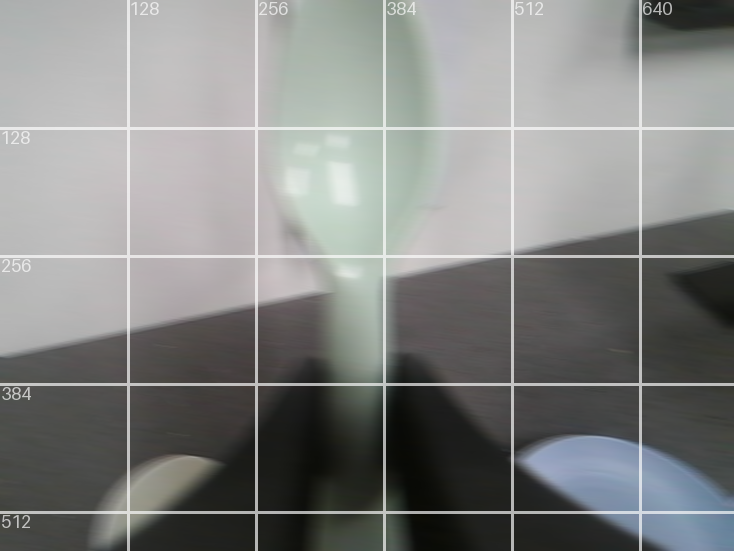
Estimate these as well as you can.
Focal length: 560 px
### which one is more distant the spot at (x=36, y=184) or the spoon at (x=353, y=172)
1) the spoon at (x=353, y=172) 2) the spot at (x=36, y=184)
2)

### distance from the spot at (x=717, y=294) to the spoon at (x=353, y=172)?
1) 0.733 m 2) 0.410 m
1)

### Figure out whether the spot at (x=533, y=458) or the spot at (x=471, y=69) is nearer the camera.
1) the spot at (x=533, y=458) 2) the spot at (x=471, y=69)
1)

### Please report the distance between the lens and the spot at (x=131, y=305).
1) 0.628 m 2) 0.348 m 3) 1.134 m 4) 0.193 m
1)

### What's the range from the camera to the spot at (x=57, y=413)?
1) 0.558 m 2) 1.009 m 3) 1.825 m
1)

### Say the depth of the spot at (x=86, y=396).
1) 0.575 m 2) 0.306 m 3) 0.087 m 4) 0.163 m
1)

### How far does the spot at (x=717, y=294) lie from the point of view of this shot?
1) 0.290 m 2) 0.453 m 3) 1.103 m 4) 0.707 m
4)

